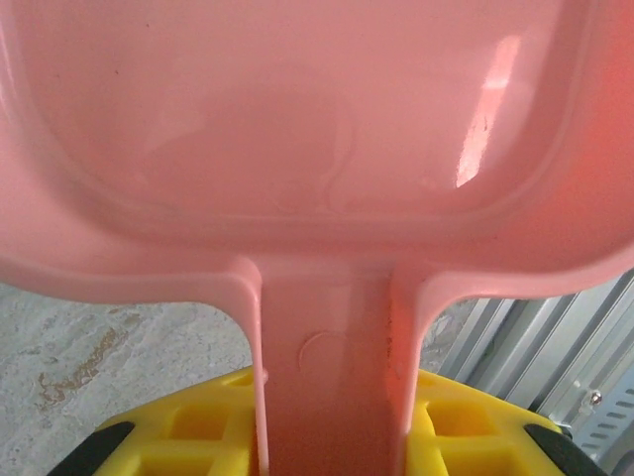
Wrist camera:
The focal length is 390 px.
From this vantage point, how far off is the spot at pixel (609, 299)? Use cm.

23.7 centimetres

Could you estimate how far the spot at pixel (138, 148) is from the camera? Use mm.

85 millimetres

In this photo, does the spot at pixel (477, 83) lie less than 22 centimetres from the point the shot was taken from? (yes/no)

Yes

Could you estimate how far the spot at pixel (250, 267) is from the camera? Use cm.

6.2 centimetres

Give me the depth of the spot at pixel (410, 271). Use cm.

6.1 centimetres

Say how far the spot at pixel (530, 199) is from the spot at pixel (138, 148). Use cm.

8.8 centimetres

